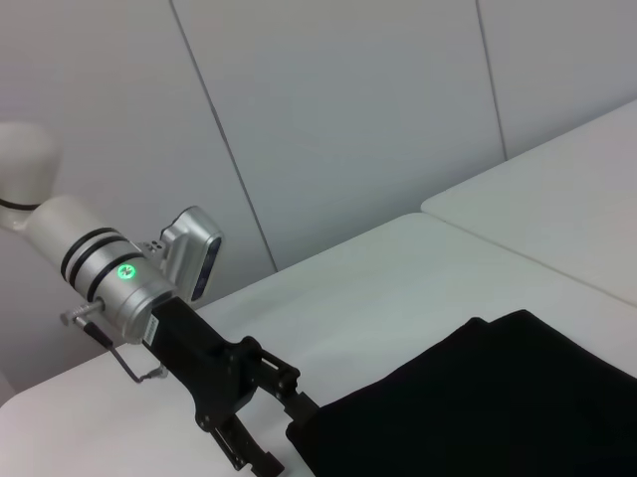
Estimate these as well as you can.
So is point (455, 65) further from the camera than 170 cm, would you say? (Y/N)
N

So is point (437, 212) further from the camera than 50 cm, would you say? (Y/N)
Y

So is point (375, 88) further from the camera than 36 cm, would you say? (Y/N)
Y

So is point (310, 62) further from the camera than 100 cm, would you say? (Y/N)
N

